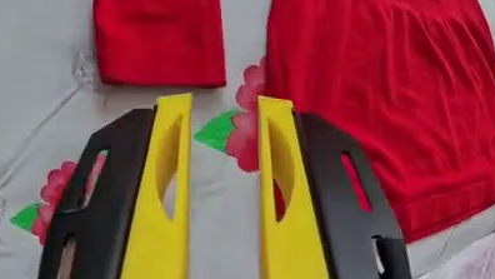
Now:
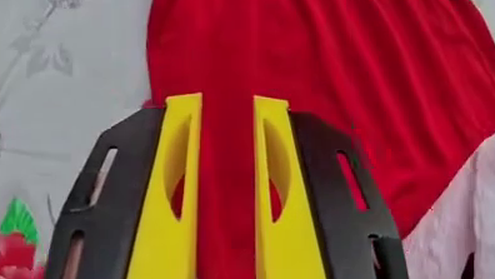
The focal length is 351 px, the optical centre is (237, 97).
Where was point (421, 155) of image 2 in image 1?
[453, 165]
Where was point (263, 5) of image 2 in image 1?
[351, 18]
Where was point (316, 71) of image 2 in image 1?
[384, 79]
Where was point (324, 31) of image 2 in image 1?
[392, 49]
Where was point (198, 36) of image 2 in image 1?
[304, 28]
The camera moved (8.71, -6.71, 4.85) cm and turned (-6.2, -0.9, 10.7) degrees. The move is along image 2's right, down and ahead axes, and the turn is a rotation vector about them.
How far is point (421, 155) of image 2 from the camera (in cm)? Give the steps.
In image 1: (453, 165)
Lens distortion: too large to triangulate
Depth ~ 32.0 cm
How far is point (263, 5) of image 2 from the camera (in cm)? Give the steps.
In image 1: (351, 18)
Lens distortion: too large to triangulate
Depth ~ 30.6 cm
